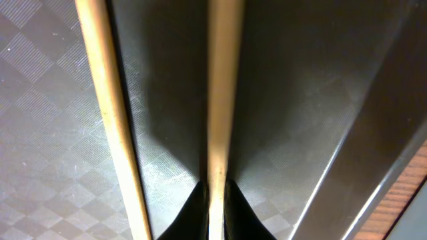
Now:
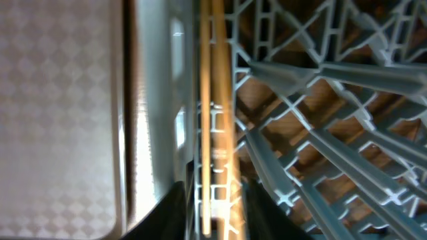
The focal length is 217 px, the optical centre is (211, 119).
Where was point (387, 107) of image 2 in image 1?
out of view
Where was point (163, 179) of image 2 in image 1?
moved
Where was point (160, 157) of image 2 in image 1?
moved
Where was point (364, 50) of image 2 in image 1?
out of view
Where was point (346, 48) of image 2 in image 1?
out of view
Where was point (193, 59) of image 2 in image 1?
out of view
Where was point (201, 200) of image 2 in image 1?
out of view
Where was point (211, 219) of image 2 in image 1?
out of view
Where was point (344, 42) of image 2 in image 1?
out of view
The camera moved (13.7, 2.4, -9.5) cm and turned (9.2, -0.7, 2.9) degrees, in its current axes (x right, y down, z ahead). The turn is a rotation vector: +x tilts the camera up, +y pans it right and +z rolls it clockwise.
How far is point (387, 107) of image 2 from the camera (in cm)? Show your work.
In image 1: out of view, so can't triangulate
Estimated depth: about 18.4 cm
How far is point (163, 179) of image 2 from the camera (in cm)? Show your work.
In image 1: it moved, so can't triangulate
Estimated depth: about 9.3 cm
